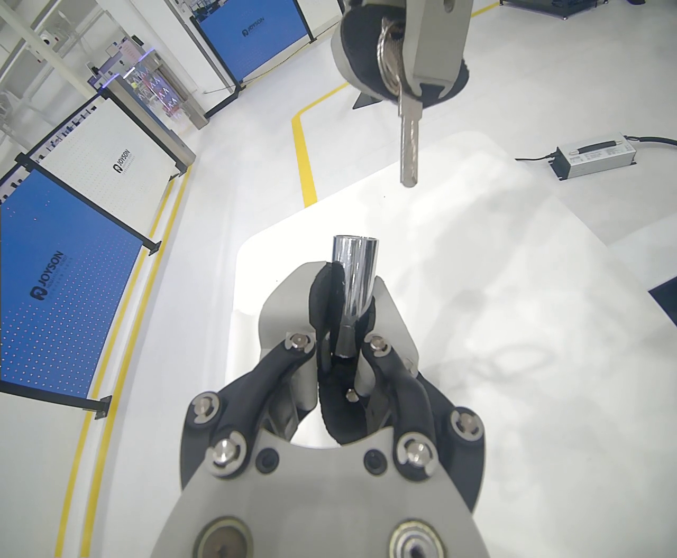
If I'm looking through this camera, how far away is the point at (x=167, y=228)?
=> ~2.69 meters
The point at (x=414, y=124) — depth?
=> ~0.10 meters
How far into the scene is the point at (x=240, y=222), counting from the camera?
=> ~2.00 meters
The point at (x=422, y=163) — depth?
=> ~0.51 meters
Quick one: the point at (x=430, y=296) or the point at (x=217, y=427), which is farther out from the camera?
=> the point at (x=430, y=296)
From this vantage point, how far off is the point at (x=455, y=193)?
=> ~0.44 meters
